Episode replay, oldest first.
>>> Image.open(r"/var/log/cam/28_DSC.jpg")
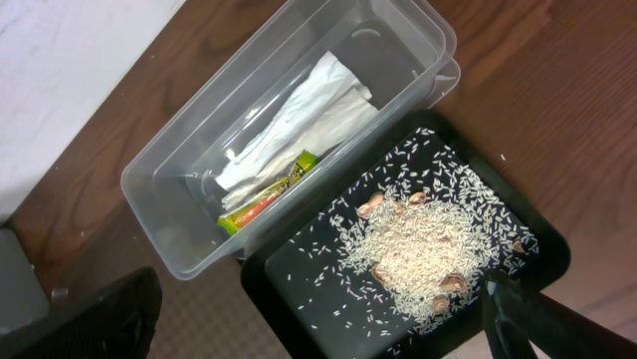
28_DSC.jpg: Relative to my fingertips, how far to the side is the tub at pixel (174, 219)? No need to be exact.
Left: 15 centimeters
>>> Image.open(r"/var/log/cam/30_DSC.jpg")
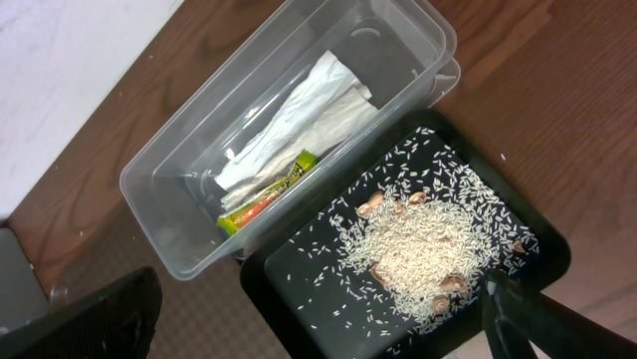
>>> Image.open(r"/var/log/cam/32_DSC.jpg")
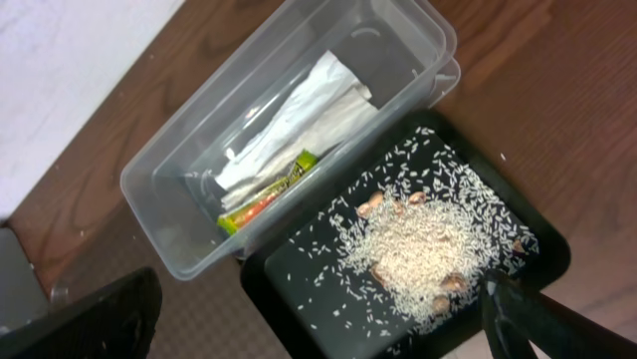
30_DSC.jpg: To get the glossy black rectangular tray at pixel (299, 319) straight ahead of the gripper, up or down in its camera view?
Down
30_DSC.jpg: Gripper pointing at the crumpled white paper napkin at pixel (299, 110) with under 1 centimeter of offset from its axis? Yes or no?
No
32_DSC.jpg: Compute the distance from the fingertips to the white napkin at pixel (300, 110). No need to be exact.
Around 29 centimeters
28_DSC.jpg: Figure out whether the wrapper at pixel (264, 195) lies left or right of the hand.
Left
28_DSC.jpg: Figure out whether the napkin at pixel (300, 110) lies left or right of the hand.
Left
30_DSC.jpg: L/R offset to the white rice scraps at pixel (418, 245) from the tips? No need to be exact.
Right: 10 centimeters
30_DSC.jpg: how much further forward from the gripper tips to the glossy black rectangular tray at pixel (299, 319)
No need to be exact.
Around 19 centimeters
